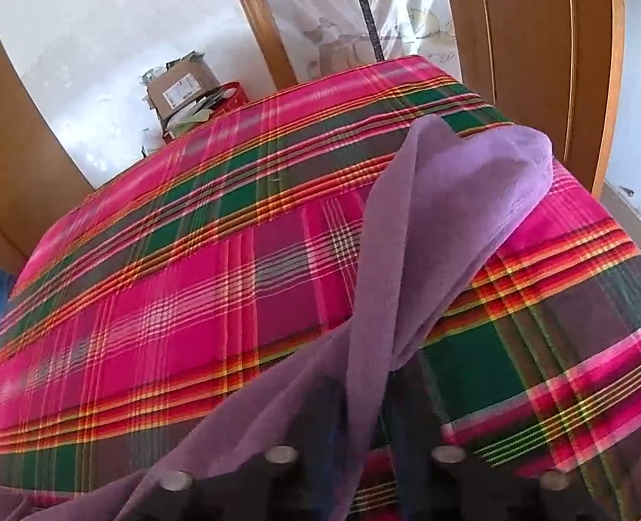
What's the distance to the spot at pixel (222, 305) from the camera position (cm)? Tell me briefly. Its depth is about 20.5 cm.
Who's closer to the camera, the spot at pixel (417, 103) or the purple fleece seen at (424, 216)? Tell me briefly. It's the purple fleece seen at (424, 216).
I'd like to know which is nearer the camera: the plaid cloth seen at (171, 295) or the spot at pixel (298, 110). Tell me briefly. It's the plaid cloth seen at (171, 295).
